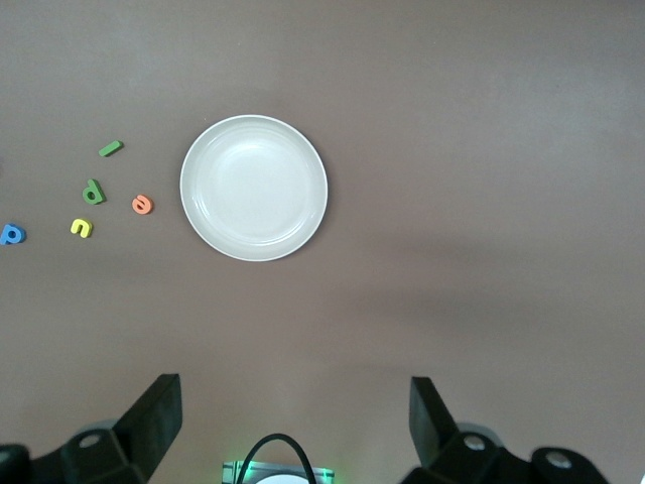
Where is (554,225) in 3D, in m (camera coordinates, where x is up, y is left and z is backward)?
(0.027, -0.344, -0.579)

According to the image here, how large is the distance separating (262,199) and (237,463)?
1.533ft

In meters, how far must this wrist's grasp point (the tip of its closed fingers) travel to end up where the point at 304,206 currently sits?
0.41

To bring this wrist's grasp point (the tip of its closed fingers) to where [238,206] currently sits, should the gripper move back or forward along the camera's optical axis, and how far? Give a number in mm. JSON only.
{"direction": "forward", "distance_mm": 391}

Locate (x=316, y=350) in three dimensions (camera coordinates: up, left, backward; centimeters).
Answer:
(-17.0, 1.3, -62.1)

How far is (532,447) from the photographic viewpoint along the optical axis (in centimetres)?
68.0

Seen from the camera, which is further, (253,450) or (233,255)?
(253,450)

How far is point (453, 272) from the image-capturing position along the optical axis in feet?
1.95

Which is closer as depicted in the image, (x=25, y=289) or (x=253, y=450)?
(x=25, y=289)

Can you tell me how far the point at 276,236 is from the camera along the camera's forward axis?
1.859 feet

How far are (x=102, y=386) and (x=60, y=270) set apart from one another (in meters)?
0.20

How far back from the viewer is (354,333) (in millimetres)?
615

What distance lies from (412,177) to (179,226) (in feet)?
1.12

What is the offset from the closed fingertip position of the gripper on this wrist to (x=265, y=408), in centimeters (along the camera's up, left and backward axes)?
(-21.6, 8.8, -48.3)

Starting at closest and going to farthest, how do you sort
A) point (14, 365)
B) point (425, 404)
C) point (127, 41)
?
point (425, 404) → point (127, 41) → point (14, 365)

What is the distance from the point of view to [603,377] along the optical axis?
64.8 cm

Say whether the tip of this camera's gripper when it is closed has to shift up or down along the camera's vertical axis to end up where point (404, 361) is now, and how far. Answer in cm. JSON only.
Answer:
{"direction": "down", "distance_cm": 13.1}

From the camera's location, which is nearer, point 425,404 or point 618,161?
point 425,404

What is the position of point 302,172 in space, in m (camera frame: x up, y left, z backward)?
(0.098, 0.031, -0.540)

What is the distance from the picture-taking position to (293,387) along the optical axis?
63.8 cm

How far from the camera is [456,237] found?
1.901 ft

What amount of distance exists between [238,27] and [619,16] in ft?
1.63

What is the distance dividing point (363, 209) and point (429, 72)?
0.670 feet

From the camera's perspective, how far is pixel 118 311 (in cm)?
59.6

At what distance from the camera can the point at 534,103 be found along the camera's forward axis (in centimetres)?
53.4

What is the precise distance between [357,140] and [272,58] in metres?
0.15

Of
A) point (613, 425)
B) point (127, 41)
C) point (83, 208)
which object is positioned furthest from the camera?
point (613, 425)
